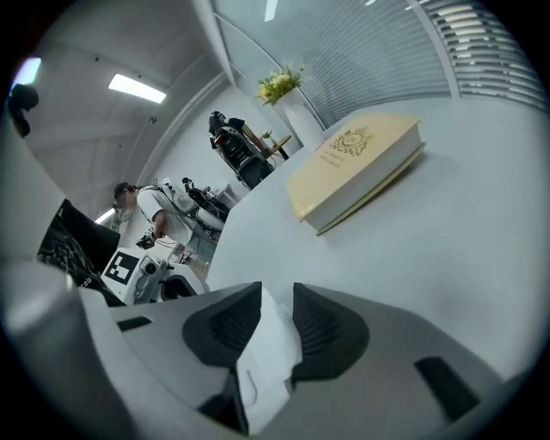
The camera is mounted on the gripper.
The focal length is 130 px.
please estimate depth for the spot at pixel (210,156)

3.136m

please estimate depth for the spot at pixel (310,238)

0.202m

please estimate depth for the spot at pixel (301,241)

0.212m

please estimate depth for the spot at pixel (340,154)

0.180m

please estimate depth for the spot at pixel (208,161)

3.174m

